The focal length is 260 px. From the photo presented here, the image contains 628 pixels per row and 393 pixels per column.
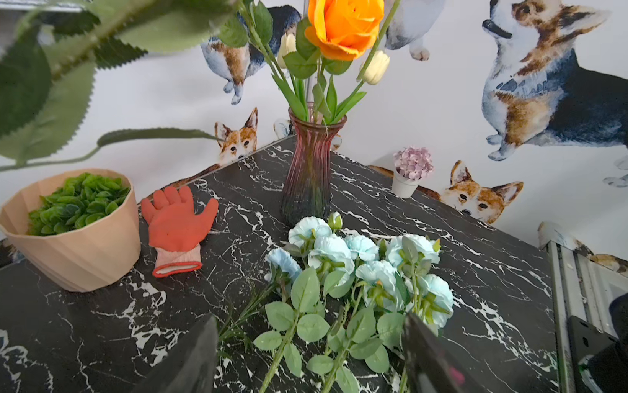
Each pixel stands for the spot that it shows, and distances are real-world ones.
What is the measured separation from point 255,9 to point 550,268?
2.274ft

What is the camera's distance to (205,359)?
0.078 metres

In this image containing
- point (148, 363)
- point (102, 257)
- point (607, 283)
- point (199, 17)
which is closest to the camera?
point (199, 17)

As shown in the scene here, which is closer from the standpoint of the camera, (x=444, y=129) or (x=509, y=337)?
(x=509, y=337)

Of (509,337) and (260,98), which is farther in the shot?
(260,98)

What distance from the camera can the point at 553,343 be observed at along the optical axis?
413 millimetres

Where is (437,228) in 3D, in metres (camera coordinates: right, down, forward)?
(0.273, 0.064, 0.577)

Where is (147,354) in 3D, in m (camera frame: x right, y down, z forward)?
(-0.204, 0.180, 0.322)

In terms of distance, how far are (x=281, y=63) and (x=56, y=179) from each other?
356mm

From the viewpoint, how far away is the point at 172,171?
1.858ft

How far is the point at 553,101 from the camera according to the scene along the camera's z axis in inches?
19.41

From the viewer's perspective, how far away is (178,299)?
378mm

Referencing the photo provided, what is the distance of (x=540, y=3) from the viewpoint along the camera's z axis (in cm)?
44.8

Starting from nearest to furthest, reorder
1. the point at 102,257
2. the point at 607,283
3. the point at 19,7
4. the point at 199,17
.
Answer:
the point at 199,17, the point at 19,7, the point at 102,257, the point at 607,283

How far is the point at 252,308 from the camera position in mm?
361

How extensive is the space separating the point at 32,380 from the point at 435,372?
429mm

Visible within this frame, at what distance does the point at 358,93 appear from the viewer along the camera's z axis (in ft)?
1.337

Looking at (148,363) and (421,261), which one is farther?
(421,261)

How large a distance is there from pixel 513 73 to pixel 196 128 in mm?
677

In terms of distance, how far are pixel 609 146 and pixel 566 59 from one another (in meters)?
0.171

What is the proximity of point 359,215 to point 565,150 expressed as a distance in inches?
16.78

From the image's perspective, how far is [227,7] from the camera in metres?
0.111

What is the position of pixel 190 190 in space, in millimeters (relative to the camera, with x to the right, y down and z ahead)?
(-260, -12, 536)
